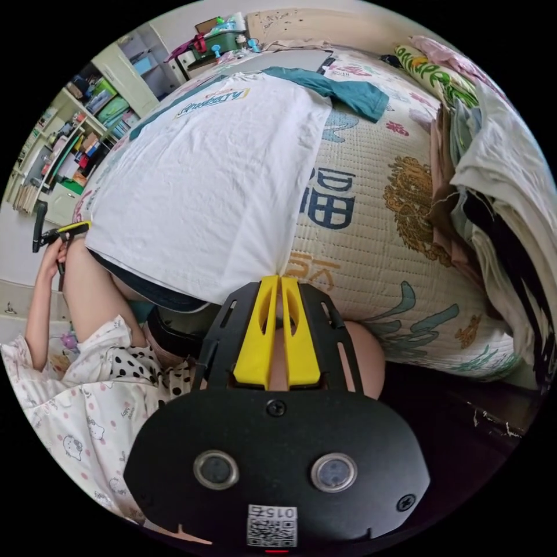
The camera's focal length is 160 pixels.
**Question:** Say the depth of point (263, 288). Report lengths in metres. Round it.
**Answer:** 0.11

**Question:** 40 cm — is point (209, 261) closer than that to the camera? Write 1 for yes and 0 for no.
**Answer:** 1

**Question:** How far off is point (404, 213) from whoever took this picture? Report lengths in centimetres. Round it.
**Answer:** 17

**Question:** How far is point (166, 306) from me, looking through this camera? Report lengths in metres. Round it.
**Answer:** 0.19

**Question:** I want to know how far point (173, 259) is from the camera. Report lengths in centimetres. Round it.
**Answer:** 18

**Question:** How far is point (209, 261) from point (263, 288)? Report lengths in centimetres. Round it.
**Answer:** 10

